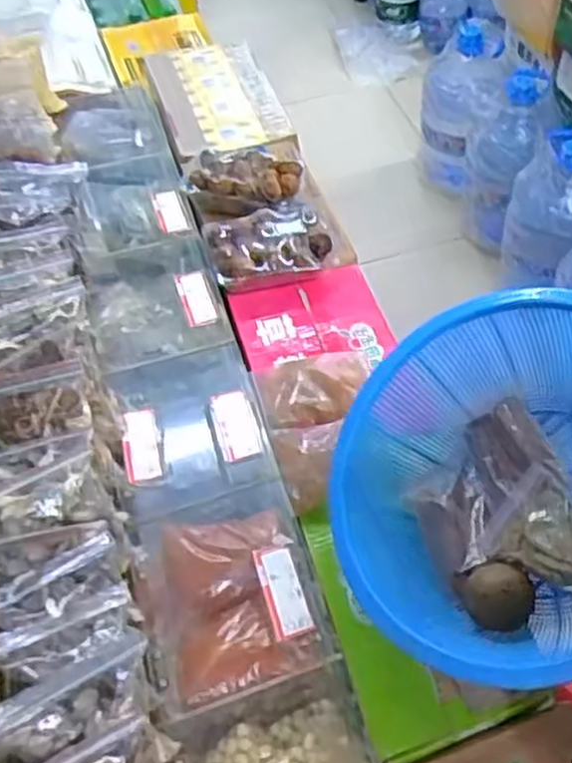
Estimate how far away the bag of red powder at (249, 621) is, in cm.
72.9
